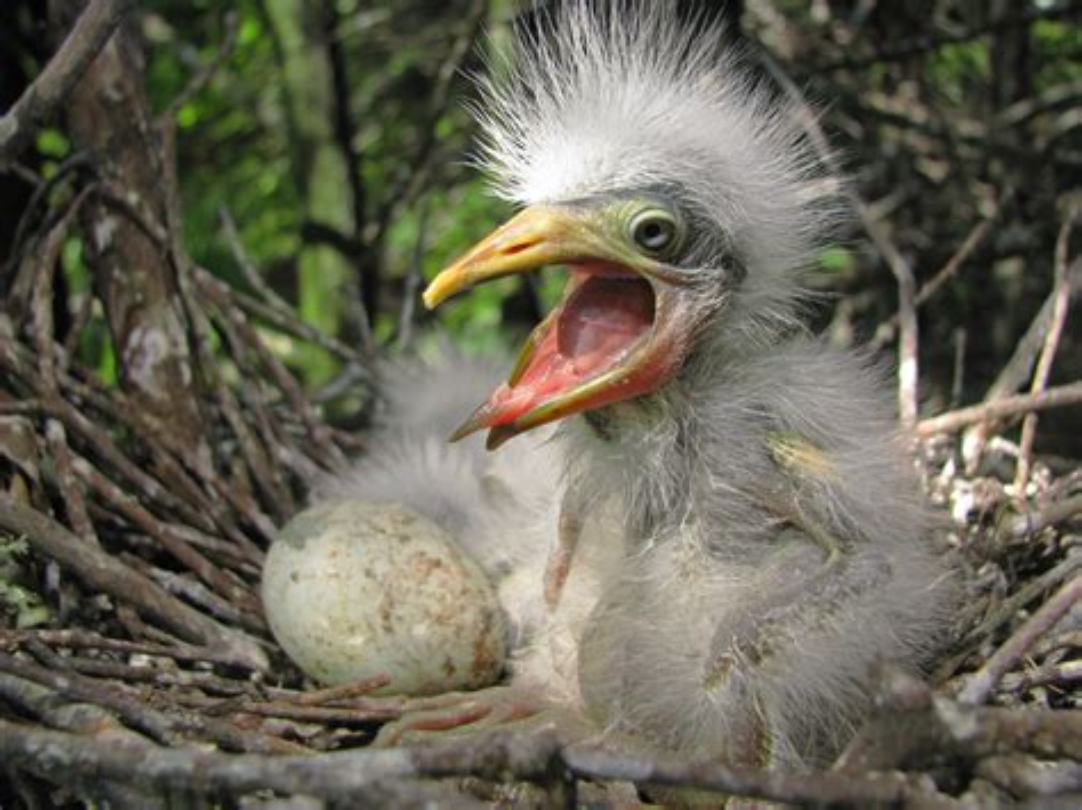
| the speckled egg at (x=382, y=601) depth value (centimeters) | 36.0 |
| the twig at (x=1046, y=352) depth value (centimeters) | 41.4 |
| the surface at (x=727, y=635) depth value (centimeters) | 33.7 |
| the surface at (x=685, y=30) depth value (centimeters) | 38.3 |
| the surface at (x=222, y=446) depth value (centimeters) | 43.5 |
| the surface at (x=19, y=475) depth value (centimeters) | 37.3 |
